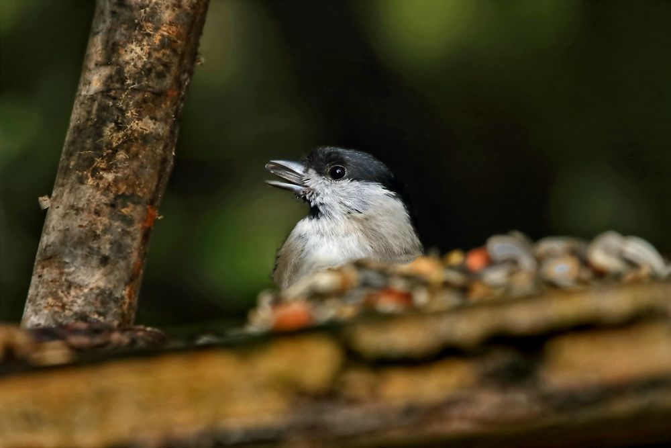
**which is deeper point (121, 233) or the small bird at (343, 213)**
the small bird at (343, 213)

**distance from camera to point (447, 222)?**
47.3 centimetres

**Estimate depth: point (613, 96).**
46.4 centimetres

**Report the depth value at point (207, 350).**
21.8 centimetres

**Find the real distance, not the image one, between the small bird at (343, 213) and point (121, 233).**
9.5 centimetres

